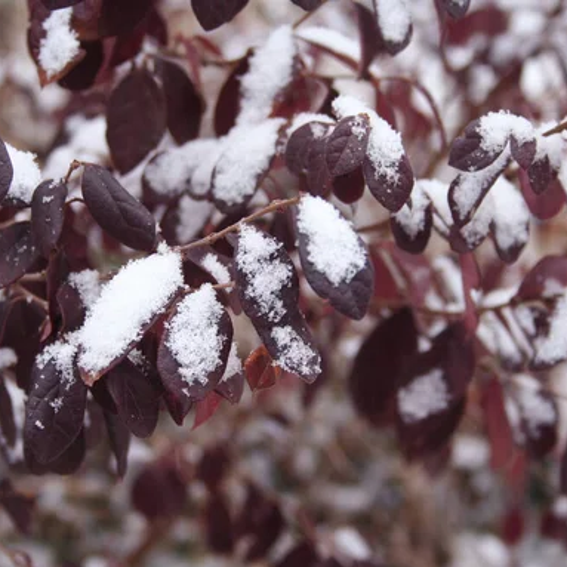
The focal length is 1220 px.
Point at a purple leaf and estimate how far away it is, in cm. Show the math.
Position in the image: (333, 258)
Endpoints: (305, 196), (361, 317)
Apparent size = √((361 − 305)² + (317 − 196)²) = 133 px
Real size ≈ 3.2 cm
Depth = focal length × real size ÷ apparent size = 1220 × 3.2 ÷ 133 = 29.4 cm
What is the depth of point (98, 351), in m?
0.274
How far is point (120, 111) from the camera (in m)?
0.376
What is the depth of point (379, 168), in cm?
30.1
